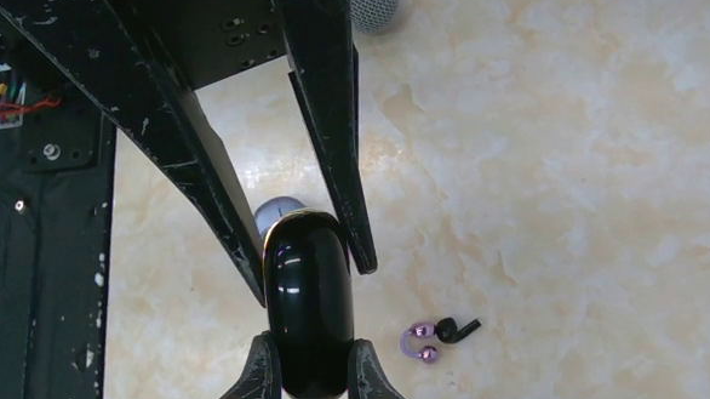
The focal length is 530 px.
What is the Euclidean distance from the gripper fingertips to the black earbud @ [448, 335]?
around 8.9 in

